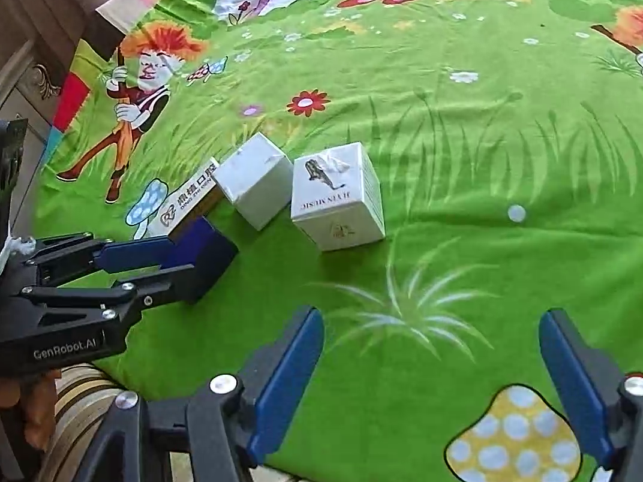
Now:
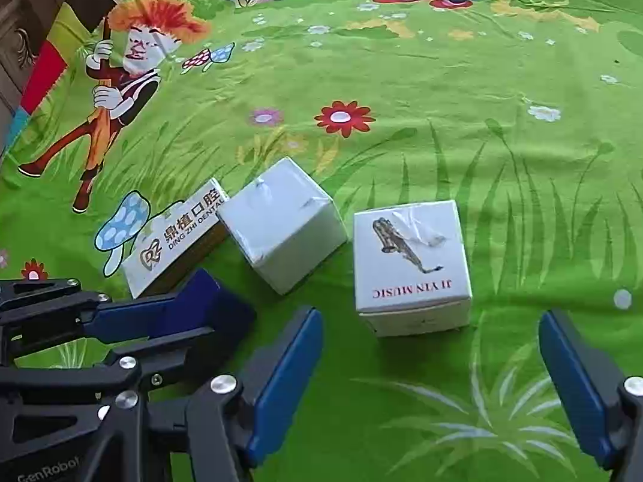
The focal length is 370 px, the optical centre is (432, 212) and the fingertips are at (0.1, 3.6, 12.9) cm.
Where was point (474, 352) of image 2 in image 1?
[389, 257]
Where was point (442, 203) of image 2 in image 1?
[351, 145]
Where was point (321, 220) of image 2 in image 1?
[280, 170]
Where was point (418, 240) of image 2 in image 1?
[332, 169]
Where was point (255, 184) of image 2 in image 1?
[237, 153]
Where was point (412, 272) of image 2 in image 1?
[326, 190]
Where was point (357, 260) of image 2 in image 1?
[294, 187]
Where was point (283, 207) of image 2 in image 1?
[254, 164]
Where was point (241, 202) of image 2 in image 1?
[228, 166]
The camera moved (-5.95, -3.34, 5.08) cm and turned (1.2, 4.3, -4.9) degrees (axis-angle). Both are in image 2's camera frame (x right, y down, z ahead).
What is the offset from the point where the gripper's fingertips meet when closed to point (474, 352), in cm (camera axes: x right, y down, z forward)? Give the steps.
In image 1: (389, 257)
Lens distortion: small
With the camera's turn undone = (389, 257) rotated by (-1.2, -4.3, 4.9) degrees = (356, 260)
Disparity in x = 356 - 474 = -118 px
Pixels from centre = 356 - 432 = -76 px
Depth = (focal length * move right - pixels from centre * move ahead) / disparity = (370 * (-5.95) - (-76) * 5.08) / (-118) = (-2201.5 - (-386.08)) / (-118) = -1815.42 / (-118) = 15.4 cm
Right of the camera: about 1.8 cm
Down from the camera: about 6.1 cm
Offset = (right, down, depth) - fingertips = (1.8, 6.1, 15.4) - (0.1, 3.6, 12.9) = (1.7, 2.5, 2.5) cm
Between the fingers? no
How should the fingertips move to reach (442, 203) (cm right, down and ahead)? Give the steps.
In image 1: (351, 145)
Lens distortion: small
With the camera's turn undone = (351, 145) rotated by (-1.2, -4.3, 4.9) degrees = (328, 144)
Disparity in x = 328 - 442 = -114 px
Pixels from centre = 328 - 432 = -104 px
Depth = (focal length * move right - pixels from centre * move ahead) / disparity = (370 * (-5.95) - (-104) * 5.08) / (-114) = (-2201.5 - (-528.32)) / (-114) = -1673.18 / (-114) = 14.7 cm
Right of the camera = (x - centre x) * depth / focal length = (442 - 432) * 14.7 / 370 = 0.4 cm
Down from the camera = (y - centre y) * depth / focal length = (203 - 212) * 14.7 / 370 = -0.4 cm
Offset = (right, down, depth) - fingertips = (0.4, -0.4, 14.7) - (0.1, 3.6, 12.9) = (0.3, -4.0, 1.8) cm
Between the fingers? no
